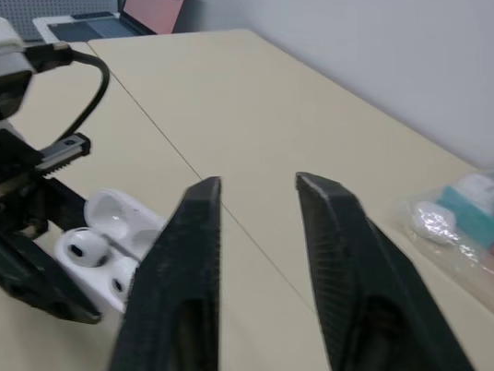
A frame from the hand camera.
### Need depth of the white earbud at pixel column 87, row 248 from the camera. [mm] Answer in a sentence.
The estimated depth of the white earbud at pixel column 87, row 248 from the camera is 144 mm.

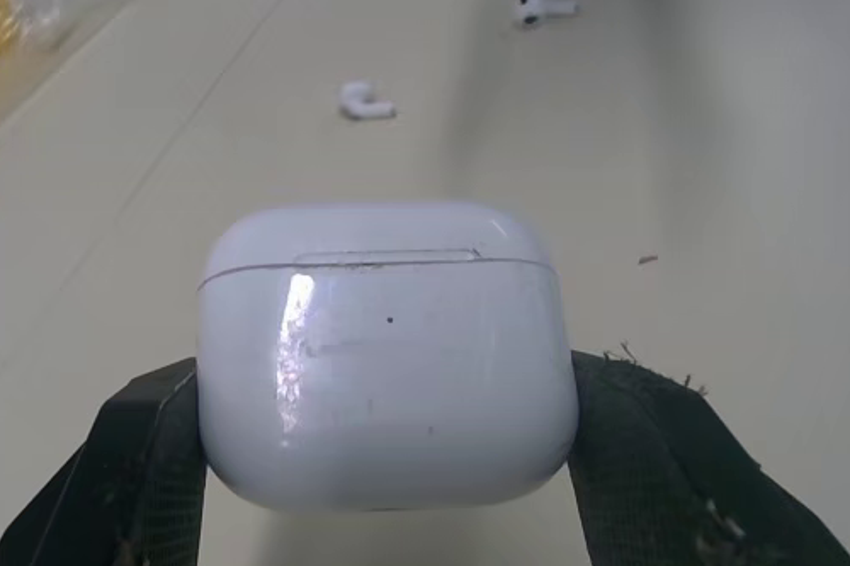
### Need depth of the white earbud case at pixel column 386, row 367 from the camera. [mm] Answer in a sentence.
The estimated depth of the white earbud case at pixel column 386, row 367 from the camera is 82 mm.

